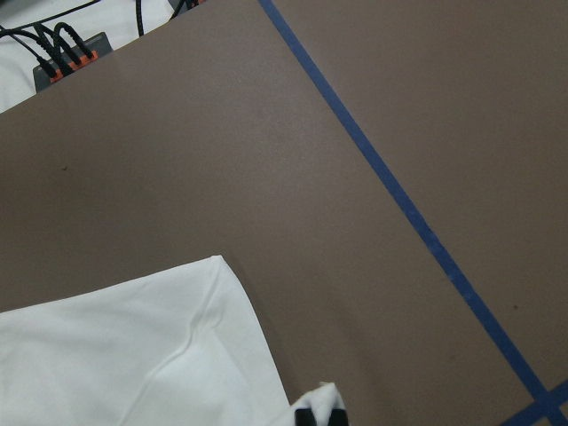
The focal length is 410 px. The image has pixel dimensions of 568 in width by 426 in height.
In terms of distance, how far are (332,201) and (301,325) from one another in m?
0.09

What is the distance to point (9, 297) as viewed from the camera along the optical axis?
309 mm

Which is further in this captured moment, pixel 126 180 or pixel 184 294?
pixel 126 180

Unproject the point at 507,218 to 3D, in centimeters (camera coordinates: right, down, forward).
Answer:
(15.9, 0.5, 29.4)

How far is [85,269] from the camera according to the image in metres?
0.31

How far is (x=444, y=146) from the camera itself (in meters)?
0.31

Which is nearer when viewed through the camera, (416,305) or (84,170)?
(416,305)

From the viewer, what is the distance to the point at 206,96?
0.34 metres

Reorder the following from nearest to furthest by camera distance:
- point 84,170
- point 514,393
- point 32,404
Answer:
point 514,393
point 32,404
point 84,170

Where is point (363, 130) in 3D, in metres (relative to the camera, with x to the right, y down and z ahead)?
(0.061, -0.063, 0.322)

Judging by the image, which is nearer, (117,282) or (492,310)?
(492,310)

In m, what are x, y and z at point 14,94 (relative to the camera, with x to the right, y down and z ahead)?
(-0.315, -0.136, 0.476)

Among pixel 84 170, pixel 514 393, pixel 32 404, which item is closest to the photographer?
pixel 514 393

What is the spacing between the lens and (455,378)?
267 millimetres

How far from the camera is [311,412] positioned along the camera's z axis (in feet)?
0.49

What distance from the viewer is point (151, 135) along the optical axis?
337 millimetres

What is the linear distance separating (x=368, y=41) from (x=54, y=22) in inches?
15.27

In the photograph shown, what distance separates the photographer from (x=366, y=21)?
1.147 feet

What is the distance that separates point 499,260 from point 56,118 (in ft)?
1.21

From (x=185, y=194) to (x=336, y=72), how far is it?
15.9cm

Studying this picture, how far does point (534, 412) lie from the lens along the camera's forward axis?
0.26 metres

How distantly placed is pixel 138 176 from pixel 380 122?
196mm

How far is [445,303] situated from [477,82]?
17.6 centimetres
